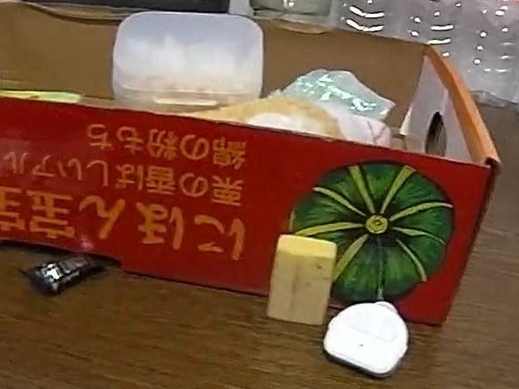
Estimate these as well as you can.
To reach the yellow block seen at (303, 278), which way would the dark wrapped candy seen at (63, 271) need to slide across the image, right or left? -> Right.
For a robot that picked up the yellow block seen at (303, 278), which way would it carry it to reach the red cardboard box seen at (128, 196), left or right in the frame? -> Left.
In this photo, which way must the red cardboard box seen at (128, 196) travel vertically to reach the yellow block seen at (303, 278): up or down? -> Down.
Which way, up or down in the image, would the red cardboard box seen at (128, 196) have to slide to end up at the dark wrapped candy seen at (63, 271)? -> Down.
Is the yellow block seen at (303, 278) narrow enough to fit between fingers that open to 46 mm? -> Yep.
